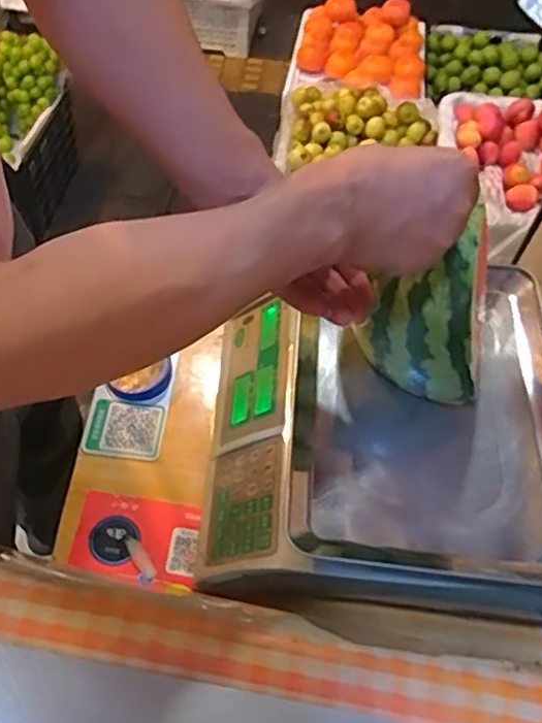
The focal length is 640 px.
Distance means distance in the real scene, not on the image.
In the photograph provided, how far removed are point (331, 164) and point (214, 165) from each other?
81mm

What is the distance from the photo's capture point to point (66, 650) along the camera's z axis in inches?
15.62

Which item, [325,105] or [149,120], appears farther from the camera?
[325,105]

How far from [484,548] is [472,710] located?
153mm

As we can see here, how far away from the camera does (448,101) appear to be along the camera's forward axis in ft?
4.48

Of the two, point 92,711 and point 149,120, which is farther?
point 149,120

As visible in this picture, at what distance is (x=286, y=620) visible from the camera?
0.43m

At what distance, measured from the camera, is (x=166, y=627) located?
1.349 ft

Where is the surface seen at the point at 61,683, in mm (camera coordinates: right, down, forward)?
(-136, 208, 386)

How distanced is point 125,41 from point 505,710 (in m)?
0.48

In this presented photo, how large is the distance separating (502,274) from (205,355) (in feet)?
1.09

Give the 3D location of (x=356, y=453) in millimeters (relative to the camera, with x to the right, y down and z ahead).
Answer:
(71, 81, 567)

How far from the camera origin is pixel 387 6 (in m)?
1.69

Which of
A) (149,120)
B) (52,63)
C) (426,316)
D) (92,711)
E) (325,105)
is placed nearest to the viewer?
(92,711)

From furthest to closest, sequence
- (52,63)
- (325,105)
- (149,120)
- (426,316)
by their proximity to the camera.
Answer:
(52,63) → (325,105) → (426,316) → (149,120)

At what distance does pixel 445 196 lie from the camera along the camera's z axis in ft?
1.35

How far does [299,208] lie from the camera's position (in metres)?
0.39

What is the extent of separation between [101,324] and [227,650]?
9.35 inches

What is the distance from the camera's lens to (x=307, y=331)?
0.63 metres

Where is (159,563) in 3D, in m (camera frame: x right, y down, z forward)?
(-0.112, 0.201, 0.611)

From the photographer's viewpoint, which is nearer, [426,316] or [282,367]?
[426,316]

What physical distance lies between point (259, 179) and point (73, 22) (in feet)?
0.52

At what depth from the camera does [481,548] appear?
53.7 centimetres
